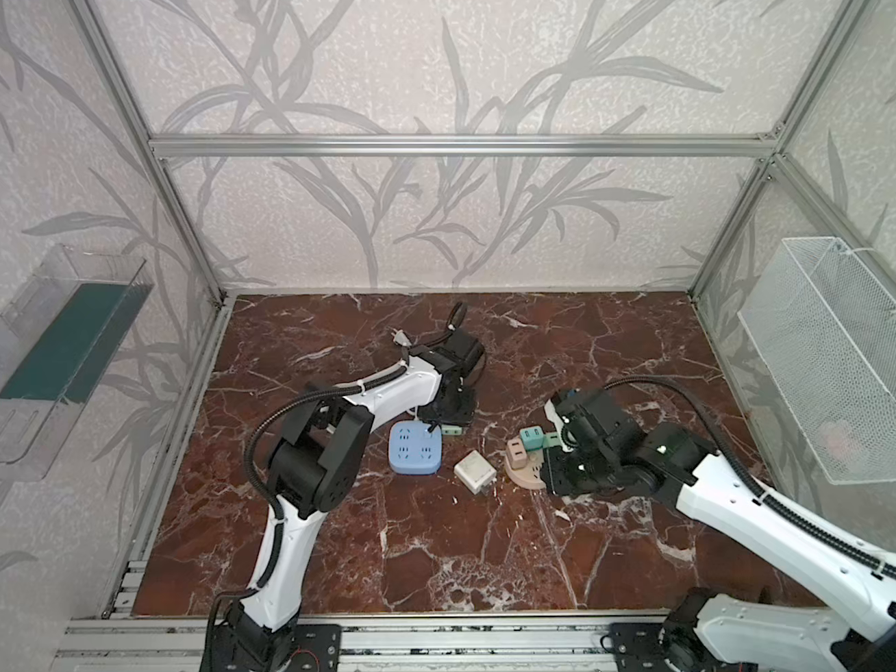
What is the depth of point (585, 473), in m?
0.650
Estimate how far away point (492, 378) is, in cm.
108.2
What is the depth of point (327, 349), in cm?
113.3
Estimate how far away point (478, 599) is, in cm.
80.6
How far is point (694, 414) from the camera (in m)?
1.023
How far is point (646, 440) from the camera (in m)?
0.557
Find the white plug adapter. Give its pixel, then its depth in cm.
(474, 469), 91.5 cm
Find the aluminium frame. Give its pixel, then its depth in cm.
(327, 653), 74.7 cm
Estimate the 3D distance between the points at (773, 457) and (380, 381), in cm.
85.9
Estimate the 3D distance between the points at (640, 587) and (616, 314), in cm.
61.2
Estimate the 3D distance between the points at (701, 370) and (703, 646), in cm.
61.0
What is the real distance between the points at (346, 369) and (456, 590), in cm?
49.8
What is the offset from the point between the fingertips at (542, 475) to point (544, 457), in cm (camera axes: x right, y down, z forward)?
-1.6, -5.0, -9.1
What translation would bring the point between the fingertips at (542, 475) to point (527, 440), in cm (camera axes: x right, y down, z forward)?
-0.2, -2.9, 12.0
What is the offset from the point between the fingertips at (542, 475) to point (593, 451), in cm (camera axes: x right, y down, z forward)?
3.4, -6.9, -14.4
